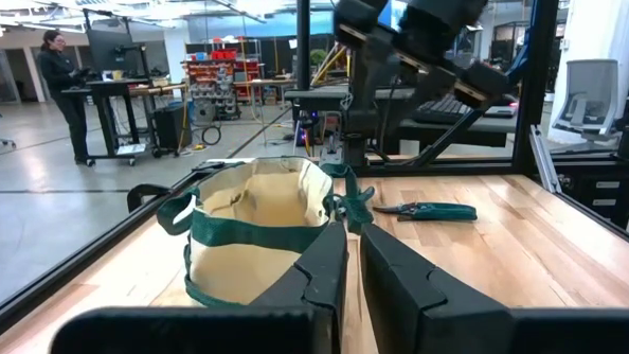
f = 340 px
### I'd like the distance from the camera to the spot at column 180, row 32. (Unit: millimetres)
4349 millimetres

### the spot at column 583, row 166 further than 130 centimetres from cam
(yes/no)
no

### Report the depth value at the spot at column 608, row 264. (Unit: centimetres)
36.8 centimetres

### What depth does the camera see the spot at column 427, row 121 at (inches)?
37.2 inches

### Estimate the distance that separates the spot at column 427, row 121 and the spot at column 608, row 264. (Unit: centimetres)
62.9 centimetres

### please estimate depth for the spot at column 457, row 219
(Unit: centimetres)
48.5 centimetres

